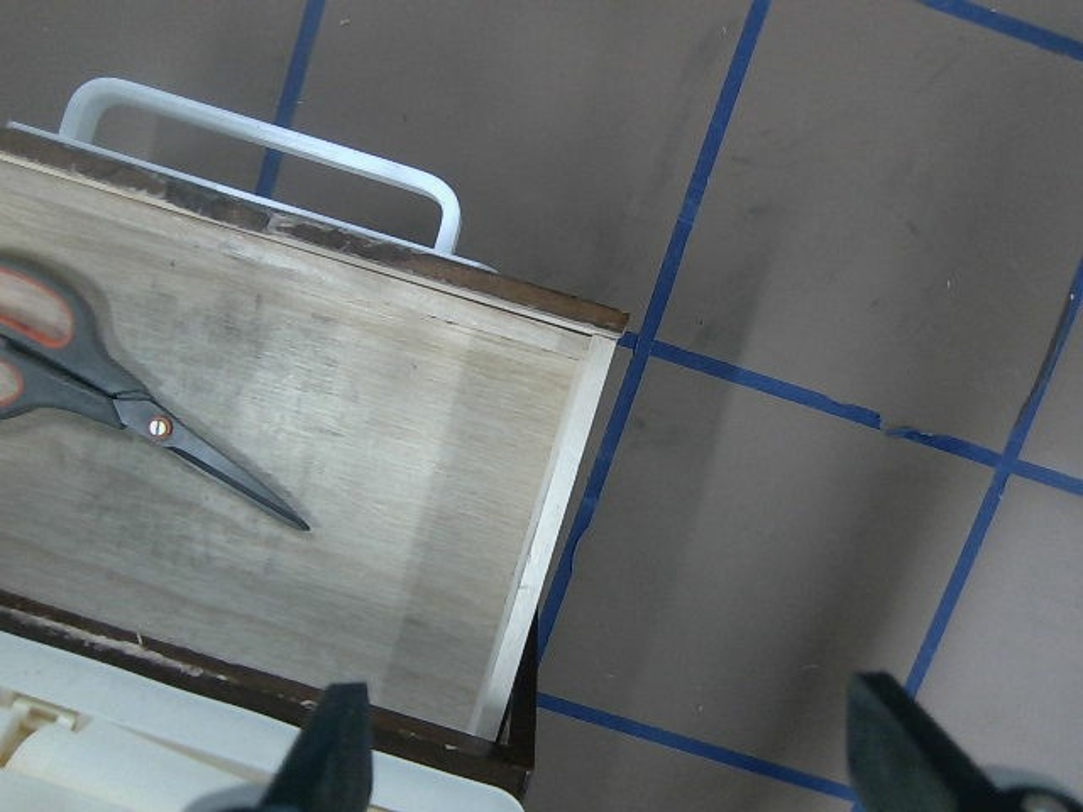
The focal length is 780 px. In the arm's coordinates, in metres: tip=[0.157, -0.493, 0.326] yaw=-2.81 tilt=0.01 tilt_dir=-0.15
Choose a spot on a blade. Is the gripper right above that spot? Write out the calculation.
Blade: at (178, 438)
Where the gripper would land: (572, 454)
Gap right in the image ≈ -0.185 m
Gap up in the image ≈ 0.028 m
Image right, in the arm's axes = (cos(yaw), sin(yaw)) = (cos(-2.81), sin(-2.81)) = (-0.946, -0.326)
Image up, in the arm's axes = (-sin(yaw), cos(yaw)) = (0.326, -0.946)
Move = gap right · image right + gap up · image up = -0.185 · (-0.946, -0.326) + 0.028 · (0.326, -0.946) = (0.184, 0.034) m
Goal = tip + move = (0.157, -0.493) + (0.184, 0.034) = (0.341, -0.459) m
Length of the move = √(0.184² + 0.034²) = 0.187 m
Lined up (within 0.02 m)? 0.187 ≥ 0.02, so no
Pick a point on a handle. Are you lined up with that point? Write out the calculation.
Handle: at (46, 320)
Where the gripper would land: (572, 454)
Gap right in the image ≈ -0.243 m
Gap up in the image ≈ 0.083 m
Image right, in the arm's axes = (cos(yaw), sin(yaw)) = (cos(-2.81), sin(-2.81)) = (-0.946, -0.326)
Image up, in the arm's axes = (-sin(yaw), cos(yaw)) = (0.326, -0.946)
Move = gap right · image right + gap up · image up = -0.243 · (-0.946, -0.326) + 0.083 · (0.326, -0.946) = (0.257, 0.001) m
Goal = tip + move = (0.157, -0.493) + (0.257, 0.001) = (0.414, -0.492) m
Length of the move = √(0.257² + 0.001²) = 0.257 m
Lined up (within 0.02 m)? 0.257 ≥ 0.02, so no
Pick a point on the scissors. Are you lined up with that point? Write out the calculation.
Scissors: at (58, 364)
Where the gripper would land: (572, 454)
Gap right in the image ≈ -0.235 m
Gap up in the image ≈ 0.063 m
Image right, in the arm's axes = (cos(yaw), sin(yaw)) = (cos(-2.81), sin(-2.81)) = (-0.946, -0.326)
Image up, in the arm's axes = (-sin(yaw), cos(yaw)) = (0.326, -0.946)
Move = gap right · image right + gap up · image up = -0.235 · (-0.946, -0.326) + 0.063 · (0.326, -0.946) = (0.243, 0.017) m
Goal = tip + move = (0.157, -0.493) + (0.243, 0.017) = (0.400, -0.476) m
Length of the move = √(0.243² + 0.017²) = 0.244 m
Lined up (within 0.02 m)? 0.244 ≥ 0.02, so no
